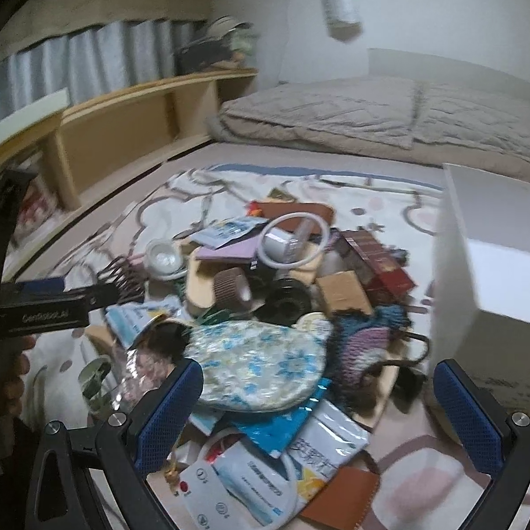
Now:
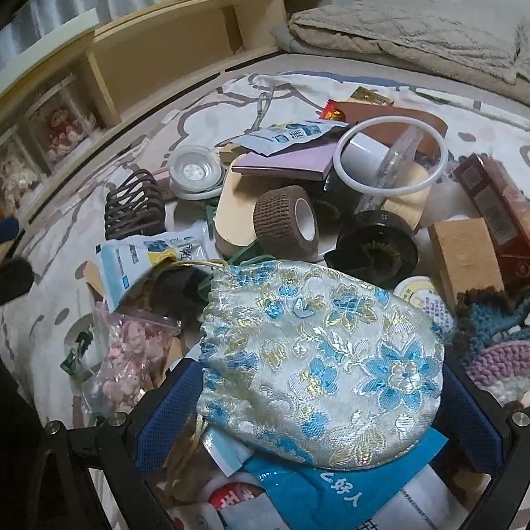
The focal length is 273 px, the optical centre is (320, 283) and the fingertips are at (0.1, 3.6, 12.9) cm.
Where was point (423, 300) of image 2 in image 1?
[316, 324]
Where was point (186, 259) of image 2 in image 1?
[173, 316]
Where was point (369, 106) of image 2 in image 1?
[280, 204]
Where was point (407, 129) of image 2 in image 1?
[303, 220]
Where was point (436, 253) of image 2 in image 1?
[321, 296]
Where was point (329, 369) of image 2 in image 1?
[258, 367]
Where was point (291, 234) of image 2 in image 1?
[236, 299]
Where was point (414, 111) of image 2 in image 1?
[310, 205]
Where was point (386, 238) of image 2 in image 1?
[292, 294]
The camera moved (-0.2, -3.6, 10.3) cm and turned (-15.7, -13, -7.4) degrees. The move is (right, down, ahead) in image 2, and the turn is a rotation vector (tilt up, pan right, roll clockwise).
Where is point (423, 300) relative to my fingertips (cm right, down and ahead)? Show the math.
Match in image 1: (316, 324)
Lens distortion: small
With the camera's turn undone = (316, 324) rotated by (15.7, 13, 7.4) degrees = (378, 252)
Disparity in y = 252 - 300 = -48 px
Pixels from centre = 252 - 283 = -31 px
Depth = (focal length * move down - pixels from centre * move ahead) / disparity = (273 * (-3.6) - (-31) * 10.3) / (-48) = (-982.8 - (-319.3)) / (-48) = -663.5 / (-48) = 13.8 cm
Right of the camera ≈ 5.5 cm
Down from the camera ≈ 0.9 cm
From the fingertips = (right, down, depth) - fingertips = (5.5, 0.9, 13.8) - (0.1, 3.6, 12.9) = (5.4, -2.7, 0.9) cm
Between the fingers? no
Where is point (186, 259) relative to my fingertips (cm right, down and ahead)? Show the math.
Match in image 1: (173, 316)
Lens distortion: too large to triangulate
Depth by eye ≈ 15.6 cm
Right of the camera ≈ -8.4 cm
Down from the camera ≈ -1.5 cm
From the fingertips = (right, down, depth) - fingertips = (-8.4, -1.5, 15.6) - (0.1, 3.6, 12.9) = (-8.5, -5.1, 2.7) cm
Between the fingers? no
